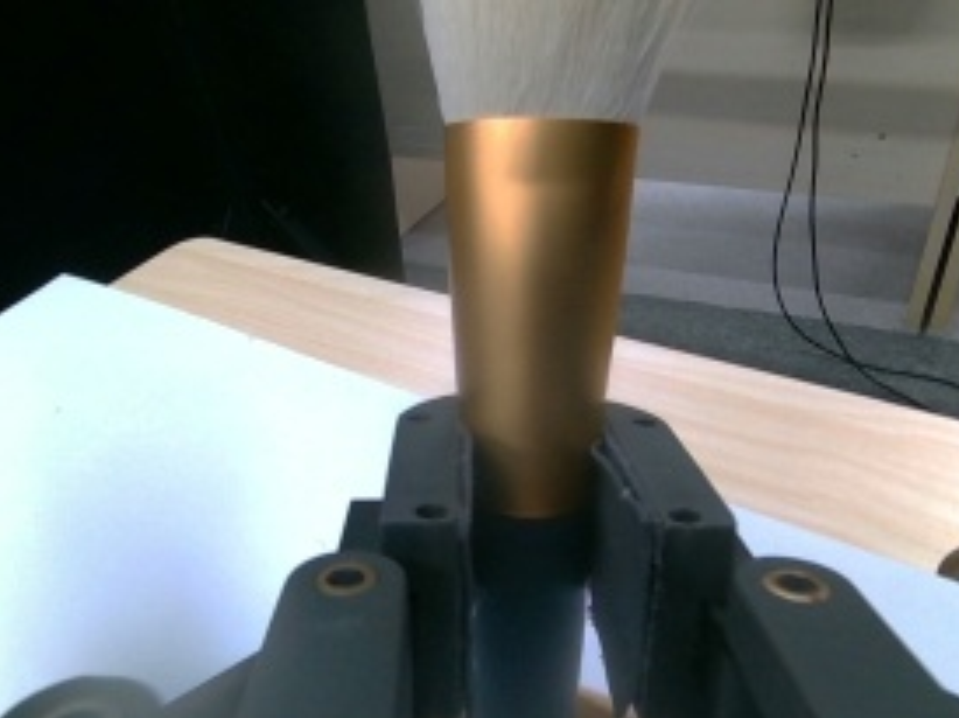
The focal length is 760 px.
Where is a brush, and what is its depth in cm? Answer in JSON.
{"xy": [544, 61], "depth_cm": 6.9}
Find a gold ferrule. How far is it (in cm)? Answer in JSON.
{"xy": [537, 166], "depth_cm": 7.0}
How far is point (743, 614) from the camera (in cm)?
6.8
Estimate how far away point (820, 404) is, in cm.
34.0
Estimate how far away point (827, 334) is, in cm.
146.3
